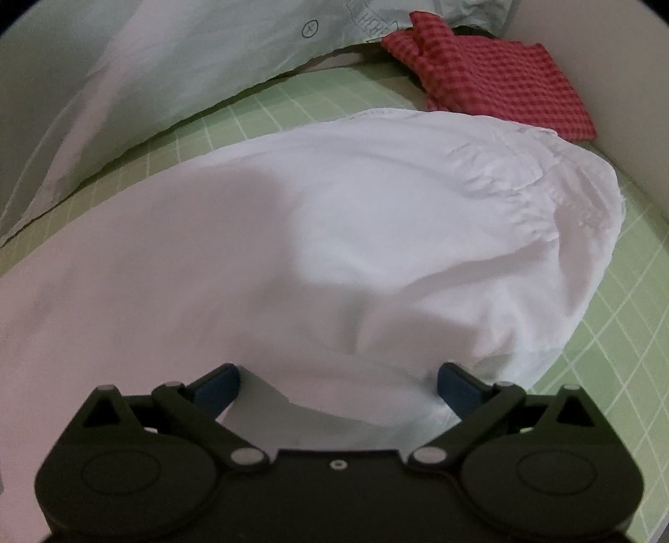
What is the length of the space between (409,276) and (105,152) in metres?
0.38

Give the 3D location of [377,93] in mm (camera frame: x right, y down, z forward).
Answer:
(45, -255, 347)

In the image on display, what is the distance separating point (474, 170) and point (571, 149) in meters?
0.11

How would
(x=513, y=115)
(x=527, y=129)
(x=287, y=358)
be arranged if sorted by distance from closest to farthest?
(x=287, y=358), (x=527, y=129), (x=513, y=115)

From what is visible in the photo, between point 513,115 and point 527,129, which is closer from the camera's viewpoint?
point 527,129

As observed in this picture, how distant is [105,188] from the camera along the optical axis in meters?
0.27

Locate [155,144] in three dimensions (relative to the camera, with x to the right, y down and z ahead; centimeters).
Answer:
(-23.3, -18.0, 30.6)

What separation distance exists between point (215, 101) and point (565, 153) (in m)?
0.38

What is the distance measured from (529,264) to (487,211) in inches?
1.84

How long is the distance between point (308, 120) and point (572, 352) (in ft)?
1.09

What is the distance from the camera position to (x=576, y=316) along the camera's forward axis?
14.1 centimetres

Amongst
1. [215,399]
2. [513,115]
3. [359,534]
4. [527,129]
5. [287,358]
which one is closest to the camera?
[359,534]

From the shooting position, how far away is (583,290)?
0.14 metres

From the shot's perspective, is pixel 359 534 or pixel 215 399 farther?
pixel 215 399

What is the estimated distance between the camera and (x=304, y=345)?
14.1 centimetres

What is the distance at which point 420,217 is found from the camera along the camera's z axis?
17.9 cm

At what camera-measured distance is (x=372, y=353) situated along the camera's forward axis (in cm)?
14.1

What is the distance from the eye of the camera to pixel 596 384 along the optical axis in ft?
0.50

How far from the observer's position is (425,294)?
0.499ft

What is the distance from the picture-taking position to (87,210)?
0.25 metres

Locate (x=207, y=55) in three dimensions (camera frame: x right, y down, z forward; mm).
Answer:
(-151, -261, 251)

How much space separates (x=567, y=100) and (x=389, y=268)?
39.3 centimetres

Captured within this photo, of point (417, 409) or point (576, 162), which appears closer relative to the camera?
point (417, 409)
